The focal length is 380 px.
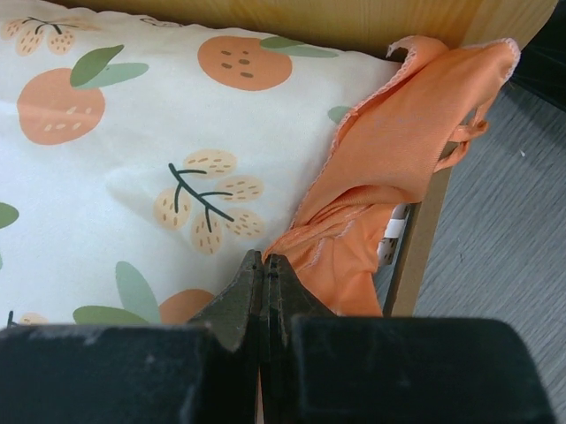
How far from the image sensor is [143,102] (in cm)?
14.2

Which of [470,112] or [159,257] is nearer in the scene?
[159,257]

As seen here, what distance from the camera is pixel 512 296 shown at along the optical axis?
0.25 m

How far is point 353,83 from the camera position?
0.15m

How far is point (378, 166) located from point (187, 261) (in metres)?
0.07

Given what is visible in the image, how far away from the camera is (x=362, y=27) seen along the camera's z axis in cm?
16.0

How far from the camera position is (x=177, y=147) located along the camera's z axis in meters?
0.14

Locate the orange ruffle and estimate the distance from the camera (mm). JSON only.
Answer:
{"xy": [395, 132], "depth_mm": 138}

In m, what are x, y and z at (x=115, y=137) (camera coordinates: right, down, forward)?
(-0.061, -0.027, 0.138)

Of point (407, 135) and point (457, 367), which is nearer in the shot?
point (457, 367)

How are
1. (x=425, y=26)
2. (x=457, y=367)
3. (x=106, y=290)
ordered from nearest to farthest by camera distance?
(x=457, y=367) < (x=106, y=290) < (x=425, y=26)

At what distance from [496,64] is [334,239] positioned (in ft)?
0.28

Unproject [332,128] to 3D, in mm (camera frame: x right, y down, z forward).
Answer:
(19, -31, 144)

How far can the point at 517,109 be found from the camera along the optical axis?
0.26 metres

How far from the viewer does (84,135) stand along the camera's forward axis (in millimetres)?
139

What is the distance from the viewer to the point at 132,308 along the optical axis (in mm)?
125
